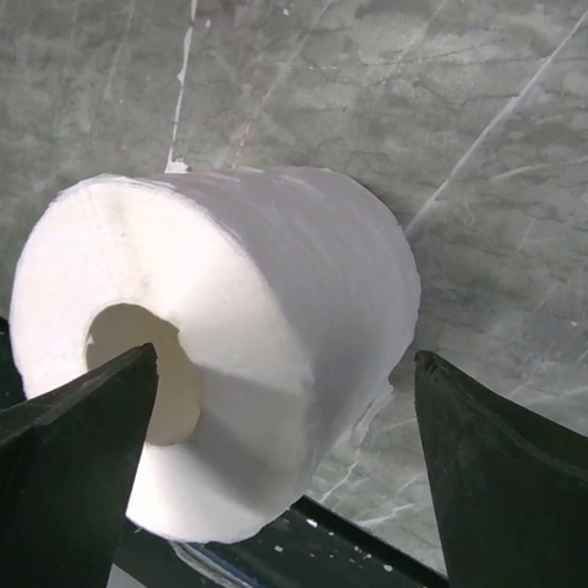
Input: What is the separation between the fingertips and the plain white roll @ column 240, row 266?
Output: 0.039 metres.
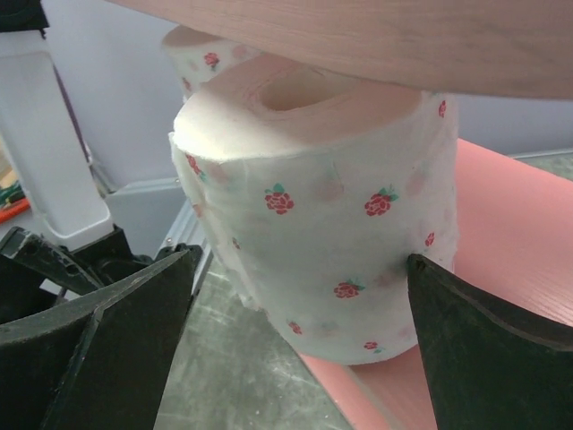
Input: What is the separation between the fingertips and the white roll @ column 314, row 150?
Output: 0.059 metres.
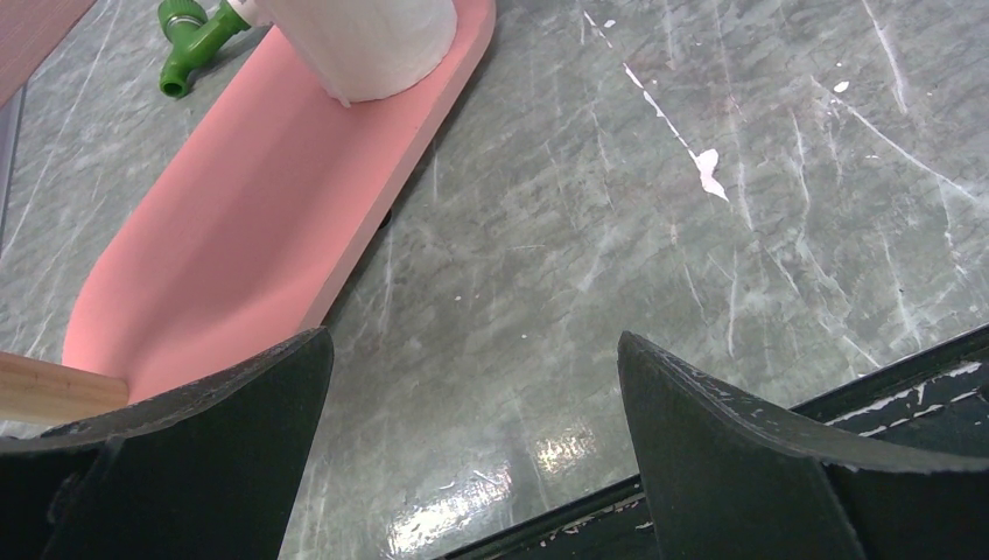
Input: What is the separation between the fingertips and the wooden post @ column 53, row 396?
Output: 0.240 metres.
